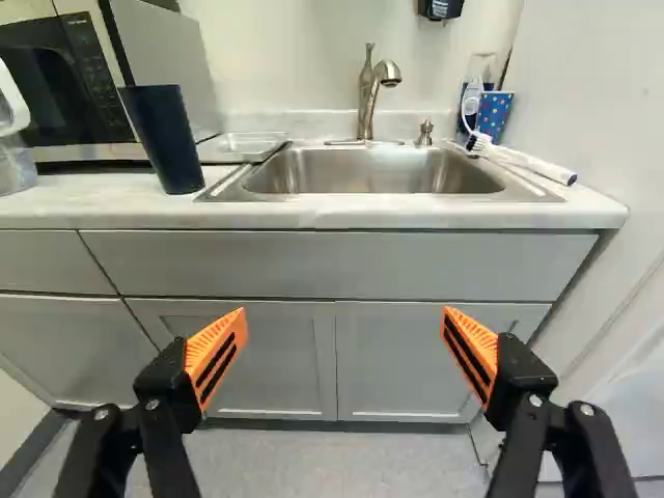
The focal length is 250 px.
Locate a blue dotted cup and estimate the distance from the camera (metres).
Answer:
[495,115], 0.691 metres

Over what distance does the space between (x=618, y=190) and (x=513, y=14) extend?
0.662 metres

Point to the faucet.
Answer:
(374, 88)

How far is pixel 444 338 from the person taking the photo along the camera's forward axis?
17.5cm

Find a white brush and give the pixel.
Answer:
(529, 165)

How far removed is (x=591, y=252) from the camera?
44.6 centimetres

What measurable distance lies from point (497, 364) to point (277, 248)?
386 millimetres

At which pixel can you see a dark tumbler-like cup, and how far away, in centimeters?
(167, 140), 40.2 centimeters

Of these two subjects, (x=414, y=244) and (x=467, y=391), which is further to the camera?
(x=467, y=391)

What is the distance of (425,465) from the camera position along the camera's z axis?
801 millimetres

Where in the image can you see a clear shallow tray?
(250,145)

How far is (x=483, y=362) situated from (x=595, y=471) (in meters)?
0.052

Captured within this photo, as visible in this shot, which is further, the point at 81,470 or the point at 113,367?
the point at 113,367

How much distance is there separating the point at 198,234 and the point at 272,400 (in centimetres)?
57.2

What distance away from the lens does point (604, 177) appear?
0.432 metres

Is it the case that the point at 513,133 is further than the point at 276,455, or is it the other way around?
the point at 276,455

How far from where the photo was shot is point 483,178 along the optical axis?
1.881ft

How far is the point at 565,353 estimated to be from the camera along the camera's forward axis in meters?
0.505

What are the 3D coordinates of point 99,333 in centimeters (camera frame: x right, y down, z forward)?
(-59.2, 18.1, 59.0)

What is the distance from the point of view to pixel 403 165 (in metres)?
0.793

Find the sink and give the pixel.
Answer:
(374, 180)

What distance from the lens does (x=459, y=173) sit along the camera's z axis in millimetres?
703

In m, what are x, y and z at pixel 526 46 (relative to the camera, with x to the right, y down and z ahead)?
(0.503, -0.581, 0.649)
